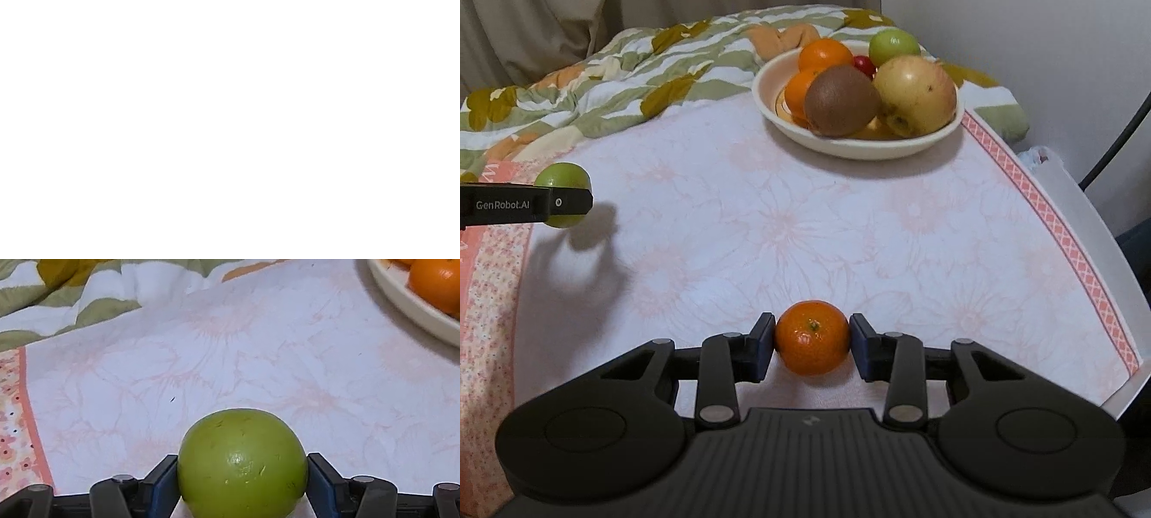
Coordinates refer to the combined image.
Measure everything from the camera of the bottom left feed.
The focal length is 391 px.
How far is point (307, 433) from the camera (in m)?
0.223
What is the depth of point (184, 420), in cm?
22.2
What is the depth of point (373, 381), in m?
0.251
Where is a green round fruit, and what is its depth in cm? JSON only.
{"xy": [242, 476], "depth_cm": 12.8}
